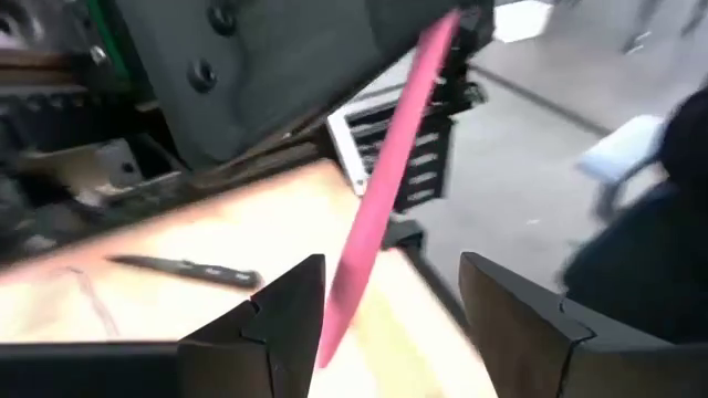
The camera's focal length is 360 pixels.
Question: After rotating this photo by 360 degrees, is the pink handle at (362,244) to the left or right of the black-handled steel knife at (245,280)? Answer in JSON.
Answer: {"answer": "right"}

Question: If the arm on the image's right takes whichever of the two is further right, which does it take, the pink handle at (362,244) or the black-handled steel knife at (245,280)? Answer in JSON.
Answer: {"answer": "the pink handle"}

